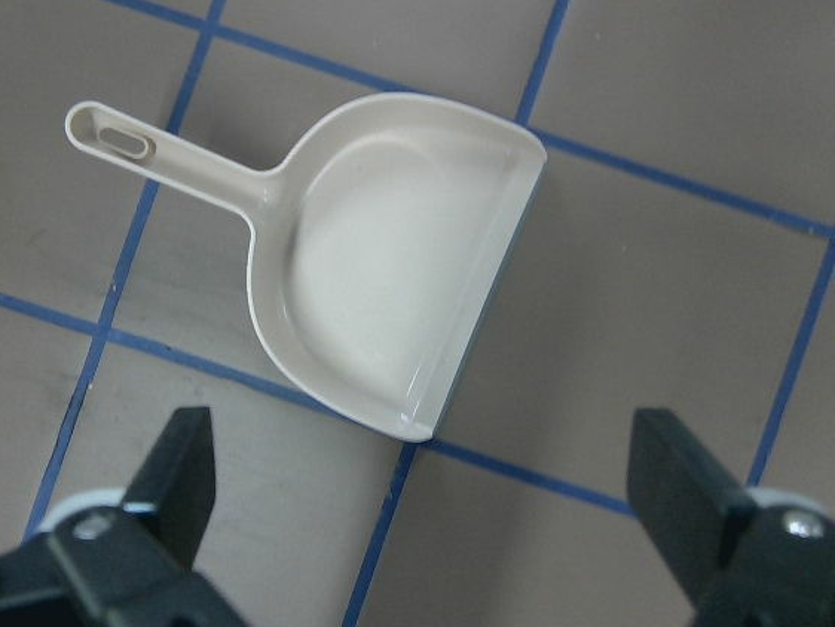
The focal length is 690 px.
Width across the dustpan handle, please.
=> Maybe 3.3 centimeters.
